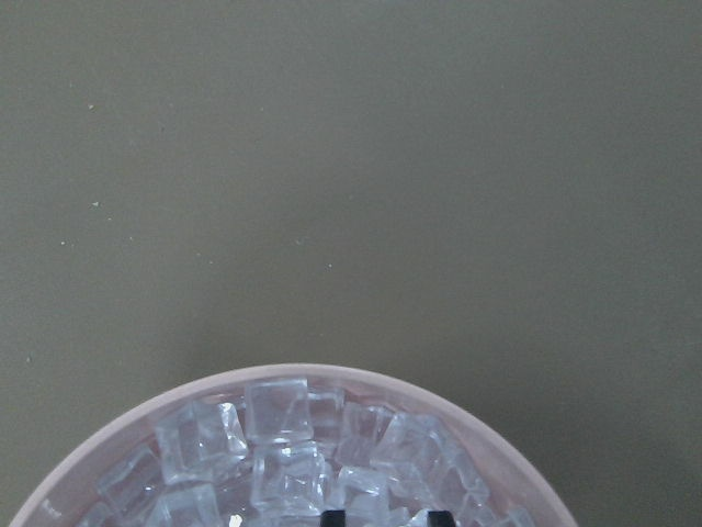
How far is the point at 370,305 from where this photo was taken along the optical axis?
0.253m

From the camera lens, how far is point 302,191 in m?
0.257

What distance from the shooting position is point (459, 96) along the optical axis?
0.262 meters

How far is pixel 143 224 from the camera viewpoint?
0.832ft

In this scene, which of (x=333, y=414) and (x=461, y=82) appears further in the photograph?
(x=461, y=82)

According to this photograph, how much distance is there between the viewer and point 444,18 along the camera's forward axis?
0.265 metres

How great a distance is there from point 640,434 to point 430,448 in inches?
5.05

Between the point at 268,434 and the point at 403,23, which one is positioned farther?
the point at 403,23

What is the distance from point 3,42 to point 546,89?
28.0 centimetres

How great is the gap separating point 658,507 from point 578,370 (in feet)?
0.252

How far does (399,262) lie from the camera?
0.837 feet

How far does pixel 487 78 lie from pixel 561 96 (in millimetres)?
39

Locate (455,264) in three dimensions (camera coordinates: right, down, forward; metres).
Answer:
(0.052, -0.001, 0.256)

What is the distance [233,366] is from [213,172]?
0.097 meters

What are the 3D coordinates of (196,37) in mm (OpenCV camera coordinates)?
(-79, -117, 261)

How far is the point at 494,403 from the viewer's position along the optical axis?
0.822ft

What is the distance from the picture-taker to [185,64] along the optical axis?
260mm

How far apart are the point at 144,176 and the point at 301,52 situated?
101mm

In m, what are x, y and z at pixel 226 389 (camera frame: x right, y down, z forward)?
(-0.046, 0.045, 0.187)

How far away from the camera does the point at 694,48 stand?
26.7 cm
